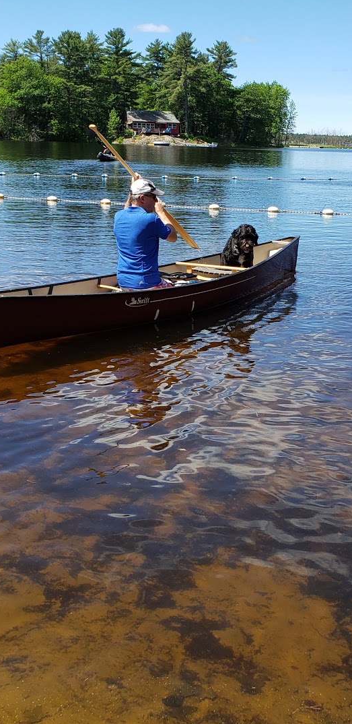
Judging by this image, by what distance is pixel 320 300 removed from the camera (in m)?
14.1

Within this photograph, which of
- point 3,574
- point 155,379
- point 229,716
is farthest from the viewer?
point 155,379

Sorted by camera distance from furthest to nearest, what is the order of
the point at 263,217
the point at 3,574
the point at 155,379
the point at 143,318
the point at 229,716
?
the point at 263,217 > the point at 143,318 > the point at 155,379 > the point at 3,574 > the point at 229,716

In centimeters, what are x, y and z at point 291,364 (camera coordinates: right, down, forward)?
(175, 4, 938)

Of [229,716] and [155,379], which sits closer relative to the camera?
[229,716]

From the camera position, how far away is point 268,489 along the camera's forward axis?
5.59 m

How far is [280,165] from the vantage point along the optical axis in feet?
255

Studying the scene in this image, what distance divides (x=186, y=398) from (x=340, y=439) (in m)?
2.09

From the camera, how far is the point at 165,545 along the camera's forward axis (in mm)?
4751

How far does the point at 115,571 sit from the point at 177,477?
147 centimetres

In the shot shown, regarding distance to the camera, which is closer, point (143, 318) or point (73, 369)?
point (73, 369)

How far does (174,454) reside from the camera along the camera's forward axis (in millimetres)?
6303

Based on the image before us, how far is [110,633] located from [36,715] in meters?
0.67

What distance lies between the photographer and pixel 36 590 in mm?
4255

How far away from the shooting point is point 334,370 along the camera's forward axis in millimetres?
9029

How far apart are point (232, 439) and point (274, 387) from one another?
6.33ft

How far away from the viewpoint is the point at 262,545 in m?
4.77

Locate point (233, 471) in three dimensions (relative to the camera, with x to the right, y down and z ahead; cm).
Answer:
(55, 103, 592)

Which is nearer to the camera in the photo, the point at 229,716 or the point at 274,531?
the point at 229,716

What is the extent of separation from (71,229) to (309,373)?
1591cm

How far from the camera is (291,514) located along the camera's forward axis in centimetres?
520

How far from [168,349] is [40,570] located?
5.88 meters

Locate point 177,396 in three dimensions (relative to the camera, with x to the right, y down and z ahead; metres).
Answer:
(0.02, 0.43, 8.01)
